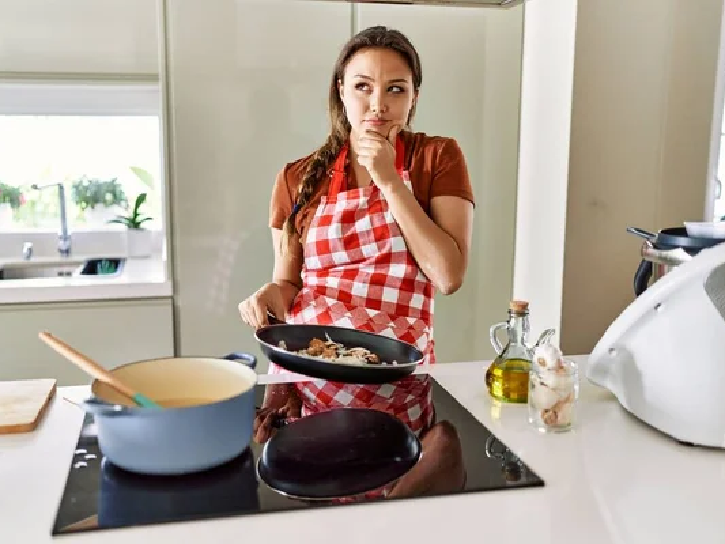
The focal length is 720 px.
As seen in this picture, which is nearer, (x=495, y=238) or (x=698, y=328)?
(x=698, y=328)

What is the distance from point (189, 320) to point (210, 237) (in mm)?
243

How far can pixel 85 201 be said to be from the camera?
255 cm

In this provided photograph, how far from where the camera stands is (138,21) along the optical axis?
195 cm

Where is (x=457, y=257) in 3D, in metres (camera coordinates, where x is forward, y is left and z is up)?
(1.31, -0.17, 0.03)

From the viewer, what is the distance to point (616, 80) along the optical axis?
1691 millimetres

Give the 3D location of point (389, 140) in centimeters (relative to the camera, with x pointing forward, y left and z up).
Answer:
(138, -5, 25)

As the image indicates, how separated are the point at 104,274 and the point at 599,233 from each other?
1468mm

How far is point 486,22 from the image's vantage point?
209 cm

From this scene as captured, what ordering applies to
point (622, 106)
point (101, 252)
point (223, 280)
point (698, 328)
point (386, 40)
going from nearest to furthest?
point (698, 328) < point (386, 40) < point (622, 106) < point (223, 280) < point (101, 252)

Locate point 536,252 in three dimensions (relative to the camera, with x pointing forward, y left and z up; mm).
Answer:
(1949, -470, 53)

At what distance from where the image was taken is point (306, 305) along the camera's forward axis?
4.51 feet

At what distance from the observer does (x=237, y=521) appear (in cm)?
66

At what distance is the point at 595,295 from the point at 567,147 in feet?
1.20

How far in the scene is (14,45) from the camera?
1.91m

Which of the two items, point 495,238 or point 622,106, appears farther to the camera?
point 495,238

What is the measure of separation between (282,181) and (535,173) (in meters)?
0.79

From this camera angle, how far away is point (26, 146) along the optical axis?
98.8 inches

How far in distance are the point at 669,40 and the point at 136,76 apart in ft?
4.52

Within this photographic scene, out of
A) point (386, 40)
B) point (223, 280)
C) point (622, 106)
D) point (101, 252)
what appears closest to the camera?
point (386, 40)

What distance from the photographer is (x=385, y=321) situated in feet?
4.33

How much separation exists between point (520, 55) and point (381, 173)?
96cm
